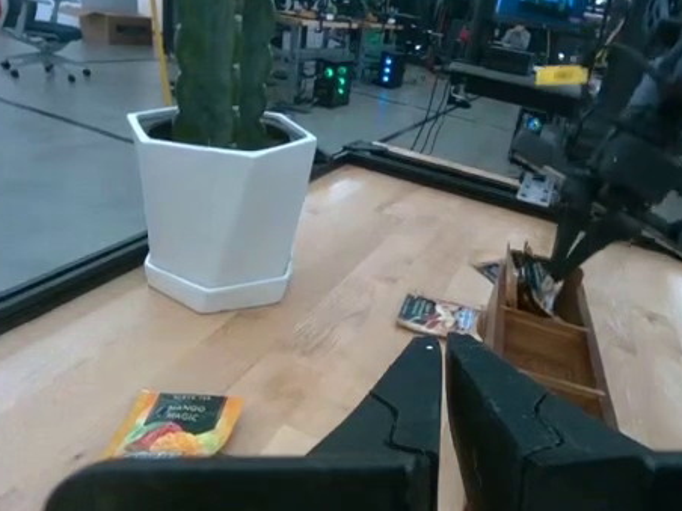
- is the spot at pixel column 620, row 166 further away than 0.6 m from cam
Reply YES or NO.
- NO
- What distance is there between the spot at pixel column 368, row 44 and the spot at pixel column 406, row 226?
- 3.648 m
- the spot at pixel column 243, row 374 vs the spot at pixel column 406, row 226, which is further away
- the spot at pixel column 406, row 226
